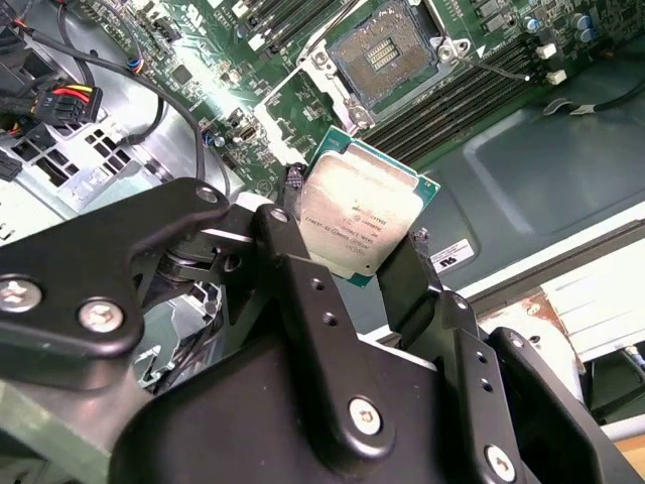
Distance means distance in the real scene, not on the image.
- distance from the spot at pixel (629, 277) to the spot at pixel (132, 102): 503mm.
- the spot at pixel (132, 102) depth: 306mm.
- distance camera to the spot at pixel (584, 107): 250mm.
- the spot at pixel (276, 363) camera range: 74mm.
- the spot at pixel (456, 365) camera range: 91mm.
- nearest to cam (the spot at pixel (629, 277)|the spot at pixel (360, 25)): The spot at pixel (360, 25).
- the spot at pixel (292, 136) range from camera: 306mm.
